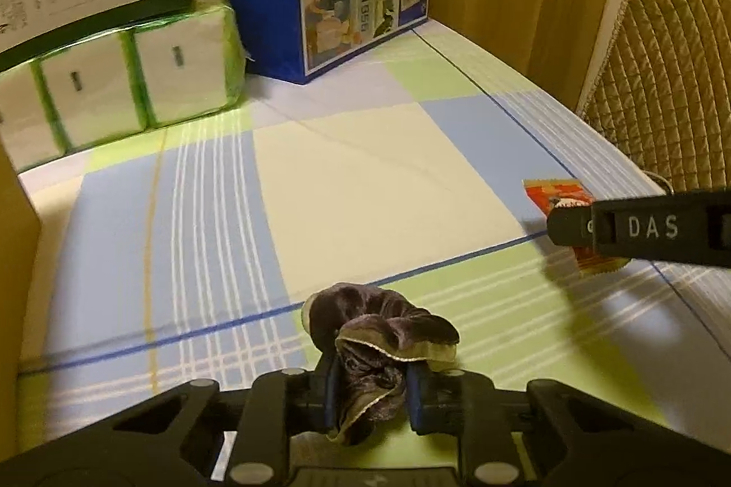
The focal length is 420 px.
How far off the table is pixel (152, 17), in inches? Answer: 4.0
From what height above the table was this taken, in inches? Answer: 6.9
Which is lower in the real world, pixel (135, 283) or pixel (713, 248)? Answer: pixel (135, 283)
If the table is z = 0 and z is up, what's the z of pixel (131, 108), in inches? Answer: 1.1
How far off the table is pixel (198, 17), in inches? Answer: 3.7
